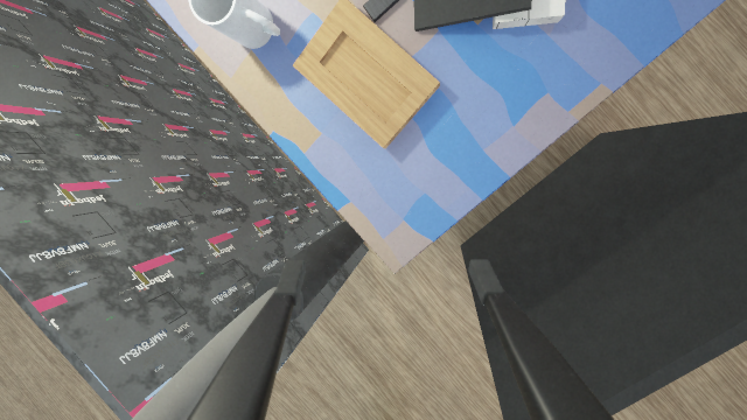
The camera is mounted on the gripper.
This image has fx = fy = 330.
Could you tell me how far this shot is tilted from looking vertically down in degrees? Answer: 14
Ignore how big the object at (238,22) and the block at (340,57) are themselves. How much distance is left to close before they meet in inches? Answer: 1.5
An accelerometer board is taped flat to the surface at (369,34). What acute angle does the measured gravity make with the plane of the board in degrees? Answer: 90
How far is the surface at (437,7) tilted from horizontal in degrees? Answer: 12
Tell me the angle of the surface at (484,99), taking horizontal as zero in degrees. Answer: 0
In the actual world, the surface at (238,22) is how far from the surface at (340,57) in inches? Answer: 5.5
